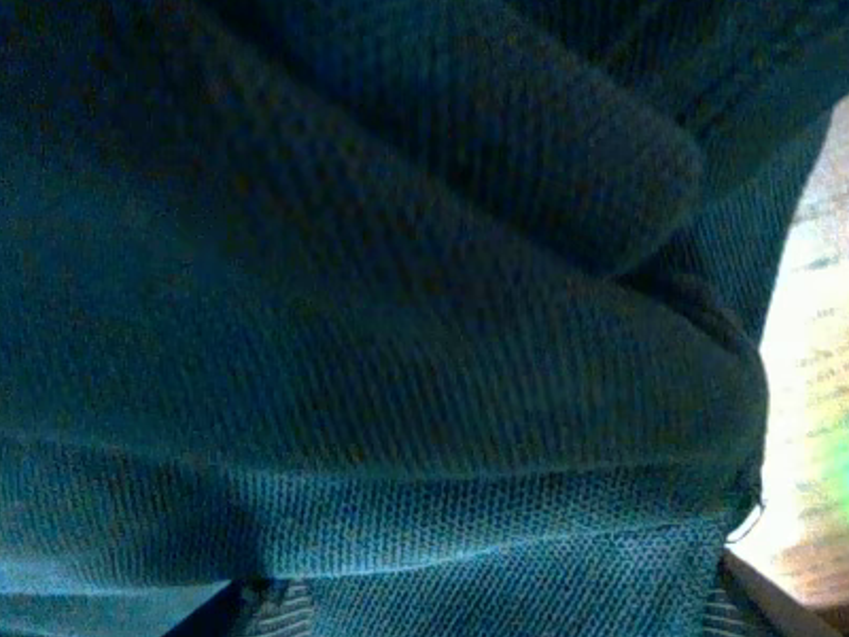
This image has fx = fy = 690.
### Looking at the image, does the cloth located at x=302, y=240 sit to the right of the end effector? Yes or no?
No.

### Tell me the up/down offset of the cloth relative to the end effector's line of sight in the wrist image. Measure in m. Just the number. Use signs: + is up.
0.052

